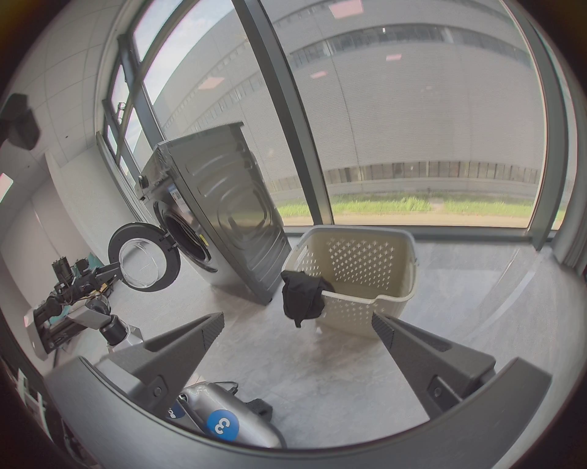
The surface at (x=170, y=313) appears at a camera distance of 38.0 in.
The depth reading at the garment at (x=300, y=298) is 16.2 in.
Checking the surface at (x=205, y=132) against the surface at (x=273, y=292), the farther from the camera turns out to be the surface at (x=273, y=292).
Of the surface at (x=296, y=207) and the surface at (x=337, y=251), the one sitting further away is the surface at (x=296, y=207).
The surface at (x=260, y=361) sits 22.6 in from the camera.
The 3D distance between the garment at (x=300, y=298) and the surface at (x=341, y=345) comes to 13.6 in.
